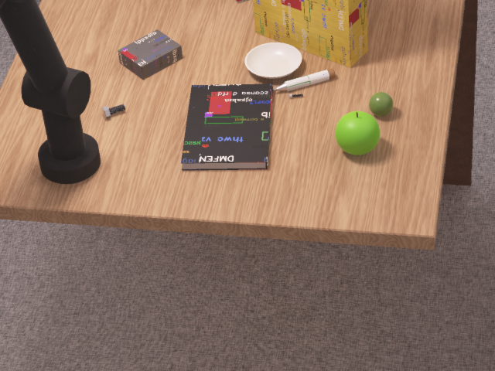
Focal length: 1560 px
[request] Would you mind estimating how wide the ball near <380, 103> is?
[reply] 4 cm
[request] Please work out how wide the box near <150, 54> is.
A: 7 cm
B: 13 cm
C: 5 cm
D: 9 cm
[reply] D
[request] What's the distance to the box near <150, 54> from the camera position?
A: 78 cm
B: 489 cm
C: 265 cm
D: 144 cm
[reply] C
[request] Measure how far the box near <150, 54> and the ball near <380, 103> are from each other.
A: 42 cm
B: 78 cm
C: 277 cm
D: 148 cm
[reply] A
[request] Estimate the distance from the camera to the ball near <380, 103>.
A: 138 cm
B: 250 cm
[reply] B
